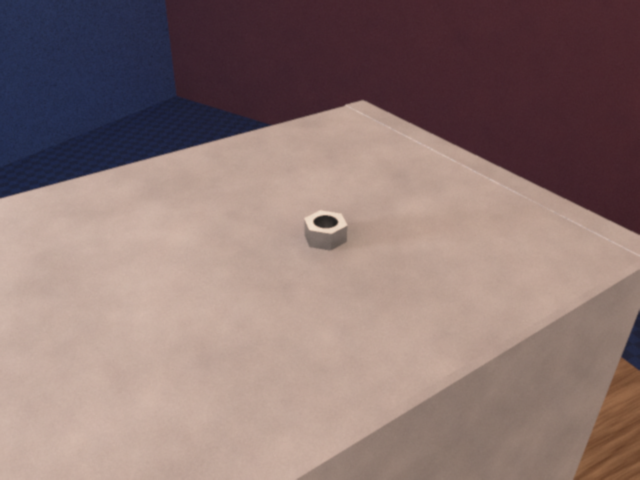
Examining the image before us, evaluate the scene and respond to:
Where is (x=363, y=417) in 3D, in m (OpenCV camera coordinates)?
(0.015, 0.063, 0.221)

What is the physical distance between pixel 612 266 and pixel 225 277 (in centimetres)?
18.4

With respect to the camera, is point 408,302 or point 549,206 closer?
point 408,302

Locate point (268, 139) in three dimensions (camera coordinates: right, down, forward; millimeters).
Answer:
(-34, -66, 411)

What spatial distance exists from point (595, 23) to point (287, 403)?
254.5 centimetres

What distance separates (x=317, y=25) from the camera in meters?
3.084

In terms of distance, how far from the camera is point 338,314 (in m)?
0.267

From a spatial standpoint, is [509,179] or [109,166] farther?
[109,166]

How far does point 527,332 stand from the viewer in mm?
259

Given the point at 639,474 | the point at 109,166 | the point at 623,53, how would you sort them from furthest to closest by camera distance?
the point at 109,166, the point at 623,53, the point at 639,474

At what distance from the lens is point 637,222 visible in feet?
8.598

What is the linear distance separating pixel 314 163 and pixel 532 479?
22.2 cm

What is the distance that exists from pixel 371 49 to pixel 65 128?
167.3 centimetres

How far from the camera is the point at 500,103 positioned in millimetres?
2726

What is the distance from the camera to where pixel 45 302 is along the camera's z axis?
270 millimetres

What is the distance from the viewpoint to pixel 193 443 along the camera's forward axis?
0.211m

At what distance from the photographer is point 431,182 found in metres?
0.365
